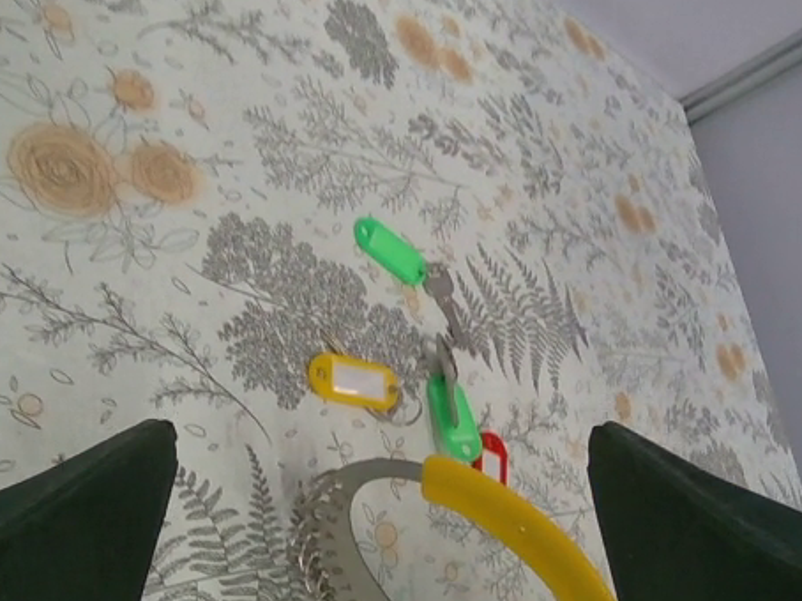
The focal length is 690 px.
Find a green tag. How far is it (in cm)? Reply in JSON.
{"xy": [458, 439], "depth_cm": 34.3}
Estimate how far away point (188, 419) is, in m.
0.257
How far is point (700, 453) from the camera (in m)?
0.555
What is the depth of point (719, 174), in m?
0.863
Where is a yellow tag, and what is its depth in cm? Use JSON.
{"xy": [341, 377], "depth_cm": 31.0}
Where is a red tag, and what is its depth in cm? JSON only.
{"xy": [493, 455], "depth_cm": 36.8}
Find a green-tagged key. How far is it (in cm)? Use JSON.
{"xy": [396, 253], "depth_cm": 36.6}
